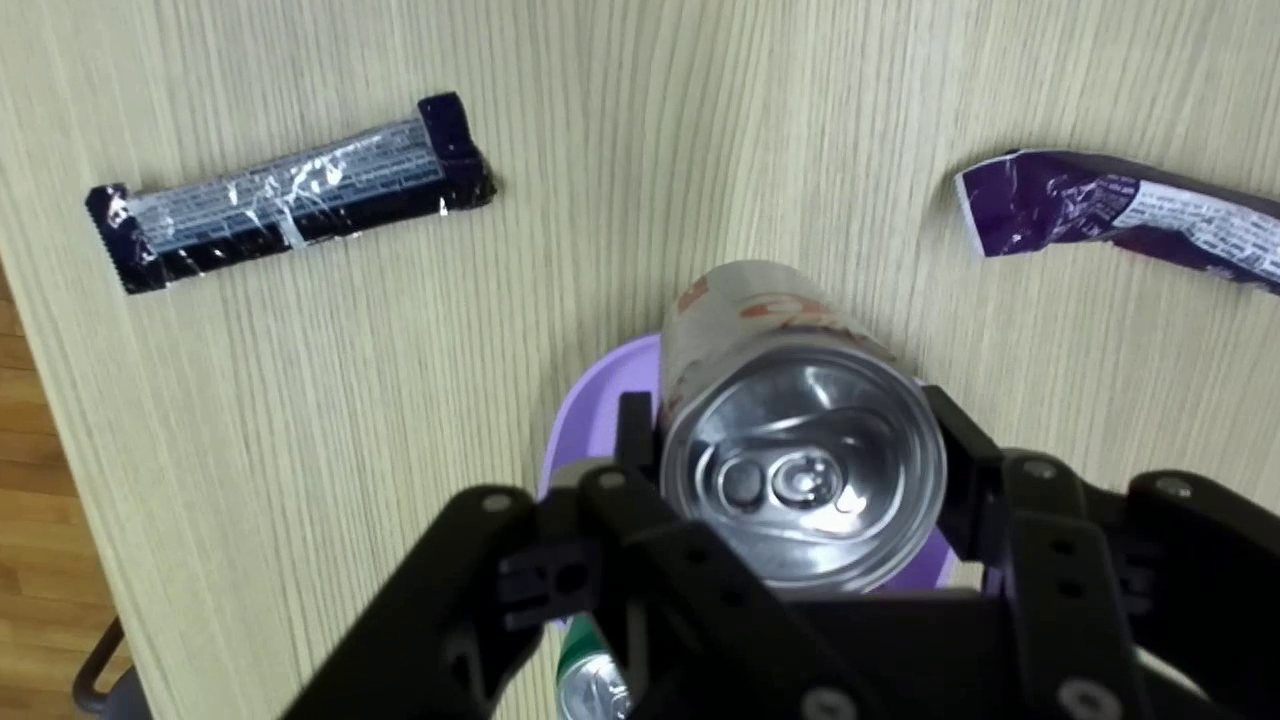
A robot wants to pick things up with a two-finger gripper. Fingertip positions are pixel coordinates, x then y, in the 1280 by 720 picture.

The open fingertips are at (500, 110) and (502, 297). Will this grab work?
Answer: No

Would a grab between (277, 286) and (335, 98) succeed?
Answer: Yes

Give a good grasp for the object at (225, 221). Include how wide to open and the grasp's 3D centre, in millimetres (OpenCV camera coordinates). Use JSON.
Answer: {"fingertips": [[273, 129], [329, 264]], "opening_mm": 57, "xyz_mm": [-144, -64, 304]}

